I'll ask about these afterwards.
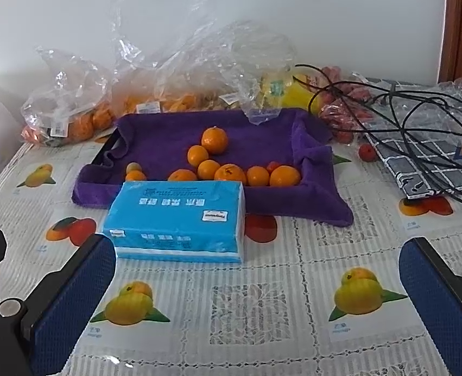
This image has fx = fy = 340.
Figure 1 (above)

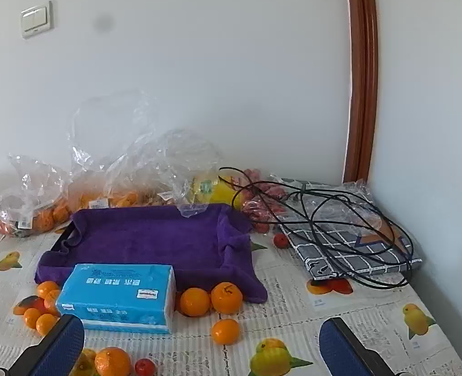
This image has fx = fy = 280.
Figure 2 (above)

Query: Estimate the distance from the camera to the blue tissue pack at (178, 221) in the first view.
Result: 0.354 m
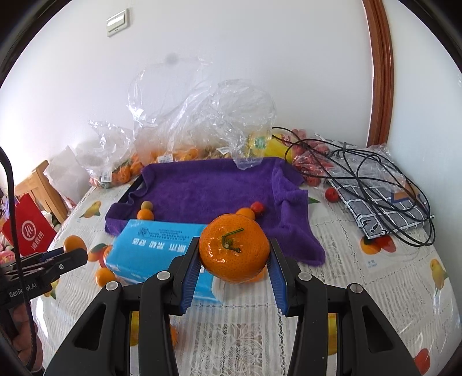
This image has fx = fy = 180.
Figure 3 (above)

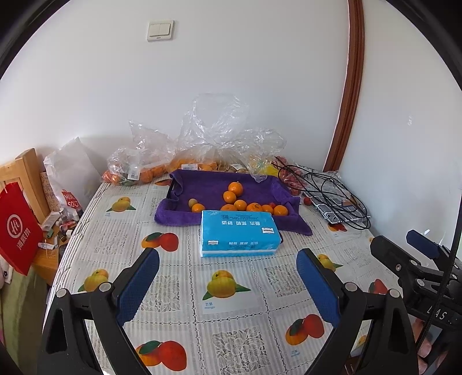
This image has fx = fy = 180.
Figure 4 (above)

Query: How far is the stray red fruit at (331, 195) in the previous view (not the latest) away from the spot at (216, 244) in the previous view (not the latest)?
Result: 0.280 m
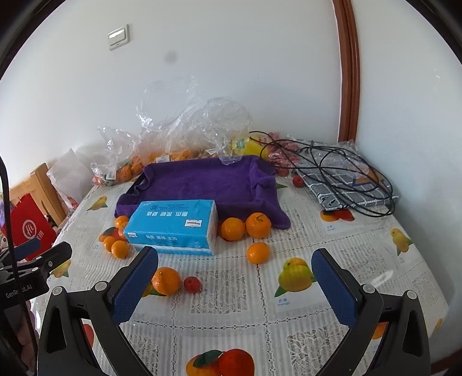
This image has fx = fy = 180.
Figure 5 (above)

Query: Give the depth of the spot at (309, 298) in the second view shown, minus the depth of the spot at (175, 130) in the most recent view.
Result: -0.085 m
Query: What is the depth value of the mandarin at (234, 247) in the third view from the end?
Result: 0.094 m
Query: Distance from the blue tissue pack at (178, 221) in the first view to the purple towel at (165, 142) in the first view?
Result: 0.255 m
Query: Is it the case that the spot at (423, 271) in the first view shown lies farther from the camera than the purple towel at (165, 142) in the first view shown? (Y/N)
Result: N
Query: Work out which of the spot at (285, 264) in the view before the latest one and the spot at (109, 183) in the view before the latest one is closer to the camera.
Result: The spot at (285, 264) in the view before the latest one
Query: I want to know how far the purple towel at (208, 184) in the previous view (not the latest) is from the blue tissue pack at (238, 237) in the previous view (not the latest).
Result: 0.268 m
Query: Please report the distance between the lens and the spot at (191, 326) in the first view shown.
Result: 0.316 m
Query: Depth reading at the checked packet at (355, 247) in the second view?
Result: 0.482 m
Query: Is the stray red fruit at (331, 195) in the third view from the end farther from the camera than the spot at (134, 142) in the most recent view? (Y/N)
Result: N
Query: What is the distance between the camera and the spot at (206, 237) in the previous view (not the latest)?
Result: 0.314 m
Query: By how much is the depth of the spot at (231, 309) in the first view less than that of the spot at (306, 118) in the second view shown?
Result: 0.367 m
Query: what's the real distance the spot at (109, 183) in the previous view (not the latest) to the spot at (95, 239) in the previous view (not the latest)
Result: 0.247 m
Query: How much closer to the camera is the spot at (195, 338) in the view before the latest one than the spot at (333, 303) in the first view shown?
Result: 0.110 m
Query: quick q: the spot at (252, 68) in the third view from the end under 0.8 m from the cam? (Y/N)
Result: Y
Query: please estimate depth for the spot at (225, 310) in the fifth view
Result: 0.200 m
